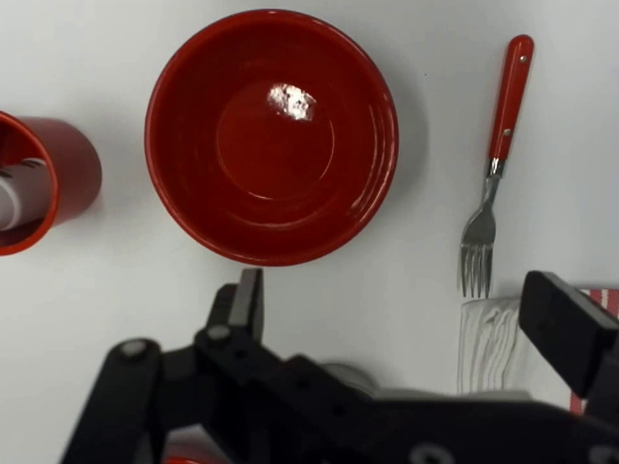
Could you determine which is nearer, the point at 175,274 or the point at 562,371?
the point at 562,371

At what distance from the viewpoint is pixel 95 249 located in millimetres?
378

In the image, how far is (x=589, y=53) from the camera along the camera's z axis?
342 millimetres

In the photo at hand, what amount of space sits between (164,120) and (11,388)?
0.947 ft

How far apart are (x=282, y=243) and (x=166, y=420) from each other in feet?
0.731

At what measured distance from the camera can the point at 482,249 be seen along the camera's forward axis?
374 millimetres

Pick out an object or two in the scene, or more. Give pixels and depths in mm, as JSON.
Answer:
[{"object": "fork", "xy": [492, 171], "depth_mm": 356}, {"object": "folded towel", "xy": [491, 336], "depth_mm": 386}, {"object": "table", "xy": [339, 309], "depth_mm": 390}, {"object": "red mug", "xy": [72, 164], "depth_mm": 316}, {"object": "red bowl", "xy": [275, 154], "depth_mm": 353}]

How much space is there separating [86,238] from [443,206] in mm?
284

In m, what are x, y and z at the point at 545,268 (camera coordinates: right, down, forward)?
(0.188, 0.029, 0.381)

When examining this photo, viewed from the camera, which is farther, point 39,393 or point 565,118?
point 39,393

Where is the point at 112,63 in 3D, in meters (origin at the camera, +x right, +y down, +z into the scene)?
(-0.144, -0.124, 0.344)

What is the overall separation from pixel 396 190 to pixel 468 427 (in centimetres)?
28.7

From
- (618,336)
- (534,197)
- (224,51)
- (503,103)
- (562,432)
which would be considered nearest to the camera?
(562,432)

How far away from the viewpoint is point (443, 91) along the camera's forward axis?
34.8 cm

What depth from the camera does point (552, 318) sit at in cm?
14.4

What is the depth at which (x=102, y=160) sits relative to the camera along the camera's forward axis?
0.361m

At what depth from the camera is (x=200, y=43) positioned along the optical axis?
283 mm

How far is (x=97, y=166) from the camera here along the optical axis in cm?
35.3
